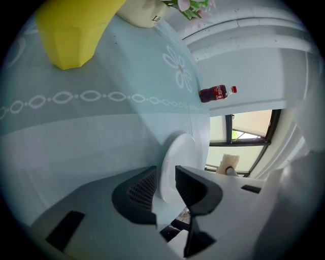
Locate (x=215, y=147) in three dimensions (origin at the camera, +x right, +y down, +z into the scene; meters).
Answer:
(1.212, 0.404, 1.546)

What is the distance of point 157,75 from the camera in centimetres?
12.0

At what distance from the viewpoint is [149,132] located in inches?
4.13

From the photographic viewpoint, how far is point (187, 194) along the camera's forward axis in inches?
2.61

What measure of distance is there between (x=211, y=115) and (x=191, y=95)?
77.9 centimetres

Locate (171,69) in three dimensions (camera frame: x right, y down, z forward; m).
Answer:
(0.020, -0.146, 0.157)

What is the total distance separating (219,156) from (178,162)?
2.26 m

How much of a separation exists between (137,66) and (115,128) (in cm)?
9.4

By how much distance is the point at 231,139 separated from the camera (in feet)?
3.99

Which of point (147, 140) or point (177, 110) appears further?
point (177, 110)

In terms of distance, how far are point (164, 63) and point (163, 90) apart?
3.02 inches

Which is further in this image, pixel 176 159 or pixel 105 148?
pixel 176 159

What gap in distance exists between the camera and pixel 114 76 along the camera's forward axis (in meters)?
0.07

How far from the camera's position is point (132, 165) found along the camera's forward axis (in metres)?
0.08

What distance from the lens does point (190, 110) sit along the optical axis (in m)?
0.21

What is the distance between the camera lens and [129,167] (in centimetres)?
8.0

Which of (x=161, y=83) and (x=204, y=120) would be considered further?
(x=204, y=120)
